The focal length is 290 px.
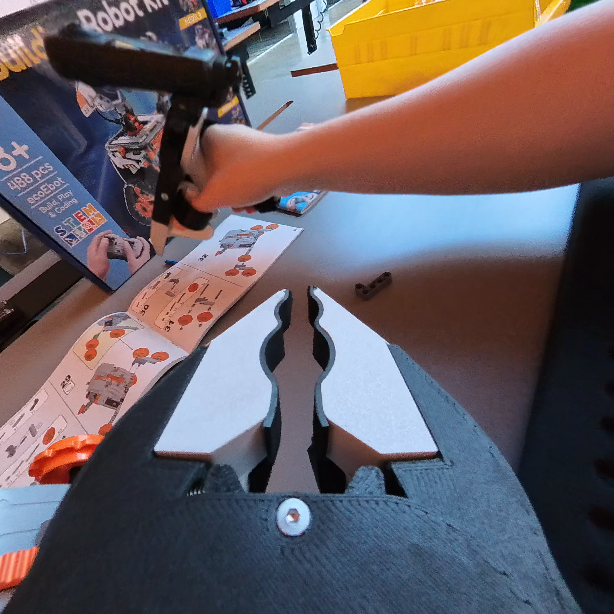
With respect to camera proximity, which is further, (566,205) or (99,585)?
(566,205)

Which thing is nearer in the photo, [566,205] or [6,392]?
[566,205]

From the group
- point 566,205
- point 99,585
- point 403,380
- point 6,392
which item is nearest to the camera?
point 99,585

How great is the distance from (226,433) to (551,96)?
24.9 centimetres

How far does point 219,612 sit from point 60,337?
1.303 feet

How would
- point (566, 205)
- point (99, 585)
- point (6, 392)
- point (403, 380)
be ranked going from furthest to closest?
point (6, 392) → point (566, 205) → point (403, 380) → point (99, 585)

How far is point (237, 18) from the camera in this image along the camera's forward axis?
6.449 ft

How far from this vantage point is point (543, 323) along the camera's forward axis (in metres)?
0.196

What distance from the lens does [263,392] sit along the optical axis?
78 millimetres

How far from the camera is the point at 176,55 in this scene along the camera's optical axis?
8.22 inches

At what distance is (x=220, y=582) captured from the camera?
0.135ft

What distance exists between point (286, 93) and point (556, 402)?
0.777 metres

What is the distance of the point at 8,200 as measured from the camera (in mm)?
261

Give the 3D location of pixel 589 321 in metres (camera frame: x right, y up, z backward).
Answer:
(0.164, -0.009, -0.169)

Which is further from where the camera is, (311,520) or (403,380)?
(403,380)

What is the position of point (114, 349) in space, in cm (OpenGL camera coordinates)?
(-18.2, -4.1, -26.6)

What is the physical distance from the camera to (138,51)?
205 mm

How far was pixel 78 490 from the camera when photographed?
0.183 ft

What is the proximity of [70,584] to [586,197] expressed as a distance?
1.142 ft

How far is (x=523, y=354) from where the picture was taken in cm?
18.6

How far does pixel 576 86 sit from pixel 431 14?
345 mm

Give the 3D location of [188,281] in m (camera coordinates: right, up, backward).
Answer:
(-0.133, 0.027, -0.321)

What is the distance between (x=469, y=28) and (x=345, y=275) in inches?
15.32
